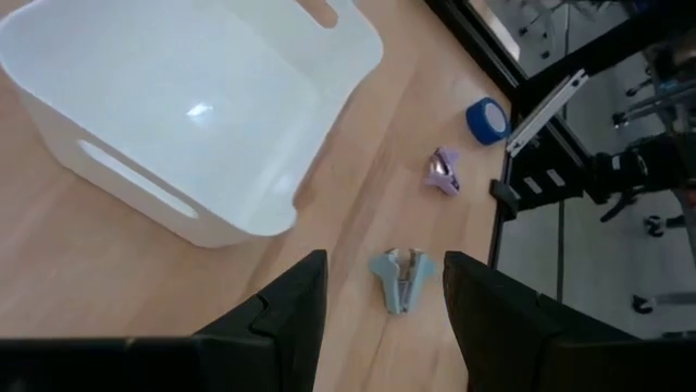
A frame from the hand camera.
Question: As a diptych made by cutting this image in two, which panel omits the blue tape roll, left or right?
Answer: Left.

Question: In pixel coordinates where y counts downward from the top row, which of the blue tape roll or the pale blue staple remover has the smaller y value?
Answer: The blue tape roll.

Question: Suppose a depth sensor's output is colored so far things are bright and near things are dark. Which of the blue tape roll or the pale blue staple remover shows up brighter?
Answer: The blue tape roll.

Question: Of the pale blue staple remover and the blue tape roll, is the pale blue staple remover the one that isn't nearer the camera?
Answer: No.

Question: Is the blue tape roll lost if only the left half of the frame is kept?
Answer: Yes.

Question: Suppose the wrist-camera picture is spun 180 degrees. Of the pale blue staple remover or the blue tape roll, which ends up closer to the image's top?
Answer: The pale blue staple remover.

